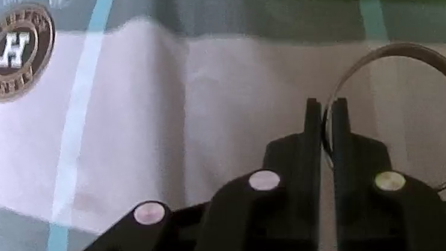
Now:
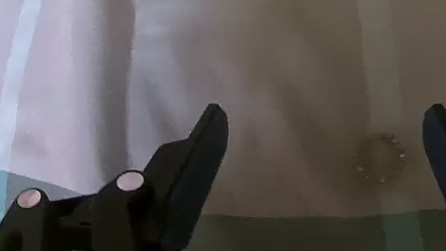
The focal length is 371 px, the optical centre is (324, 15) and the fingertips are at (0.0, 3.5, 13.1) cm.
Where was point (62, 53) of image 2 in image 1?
[119, 126]
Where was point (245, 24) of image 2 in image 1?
[282, 108]
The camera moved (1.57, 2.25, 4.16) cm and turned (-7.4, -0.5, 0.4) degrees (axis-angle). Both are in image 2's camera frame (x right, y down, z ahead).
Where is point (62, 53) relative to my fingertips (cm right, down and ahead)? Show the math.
Match in image 1: (119, 126)
Lens distortion: too large to triangulate
Depth by eye ≈ 15.6 cm
Right of the camera ≈ -13.6 cm
Down from the camera ≈ 2.0 cm
Offset = (right, down, depth) - fingertips = (-13.6, 2.0, 15.6) - (0.0, 3.5, 13.1) = (-13.6, -1.5, 2.5) cm
Is that point where the fingertips would close? no
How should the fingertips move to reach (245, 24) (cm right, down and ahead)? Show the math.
Match in image 1: (282, 108)
Lens distortion: small
With the camera's turn undone = (282, 108) rotated by (7.4, 0.5, -0.4) degrees = (287, 59)
Shift in x = 287 - 245 = 42 px
Pixels from centre = 287 - 324 = -37 px
Depth = (focal length × move right - pixels from centre × move ahead) / shift = (371 × 1.57 - (-37) × 4.16) / 42 = (582.47 - (-153.92)) / 42 = 736.39 / 42 = 17.5 cm
Right of the camera = (x - centre x) × depth / focal length = (245 - 324) × 17.5 / 371 = -3.7 cm
Down from the camera = (y - centre y) × depth / focal length = (24 - 15) × 17.5 / 371 = 0.4 cm
Offset = (right, down, depth) - fingertips = (-3.7, 0.4, 17.5) - (0.0, 3.5, 13.1) = (-3.7, -3.1, 4.4) cm
Is that point where the fingertips would close? no
